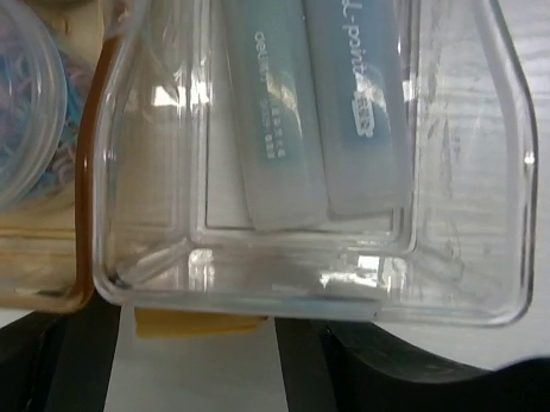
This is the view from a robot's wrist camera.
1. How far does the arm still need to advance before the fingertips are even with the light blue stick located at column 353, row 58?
approx. 34 mm
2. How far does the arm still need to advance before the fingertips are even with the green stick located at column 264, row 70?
approx. 33 mm
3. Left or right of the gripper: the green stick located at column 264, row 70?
right
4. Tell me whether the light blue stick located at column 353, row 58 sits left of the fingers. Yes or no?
no
